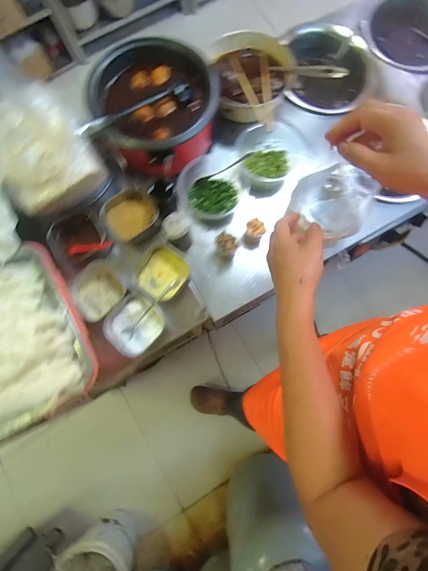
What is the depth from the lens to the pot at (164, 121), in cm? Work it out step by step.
Opposite edges: (154, 36), (154, 178)
Physical span across the view: about 30.5 cm
Span in the image = 178 - 36 = 142 px
Focal length: about 270 px
Distance = focal length * physical span / span in the image = 270 * 30.5 / 142 = 58.0 cm
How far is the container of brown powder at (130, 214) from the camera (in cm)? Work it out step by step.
Opposite edges: (108, 234), (155, 202)
Physical span across the view: about 12.6 cm
Span in the image = sqrt((155 - 108)^2 + (234 - 202)^2) = 57 px
Distance = focal length * physical span / span in the image = 270 * 12.6 / 57 = 59.7 cm
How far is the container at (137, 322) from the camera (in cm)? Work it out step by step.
Opposite edges: (113, 346), (156, 304)
Physical span across the view: about 12.3 cm
Span in the image = sqrt((156 - 113)^2 + (346 - 304)^2) = 60 px
Distance = focal length * physical span / span in the image = 270 * 12.3 / 60 = 55.4 cm
